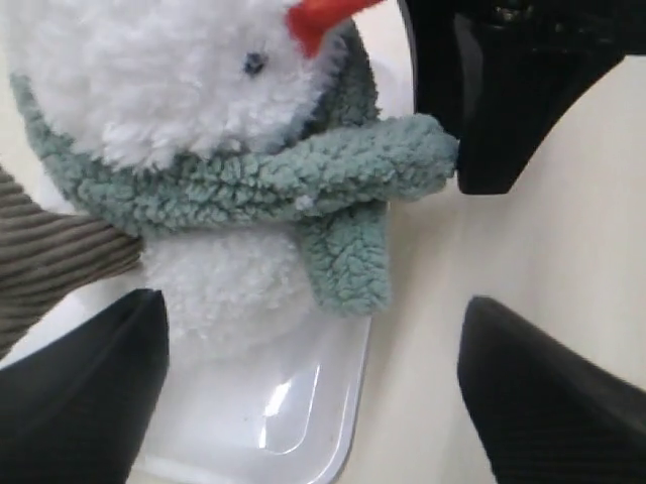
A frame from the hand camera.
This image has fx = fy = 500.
Identify the one closer to the camera: the tray at <294, 422> or the spot at pixel <505, 375>. Answer: the spot at pixel <505, 375>
What's the range from the camera to the spot at pixel <326, 380>, in centimeters? Answer: 23.5 centimeters
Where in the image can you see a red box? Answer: not in this picture
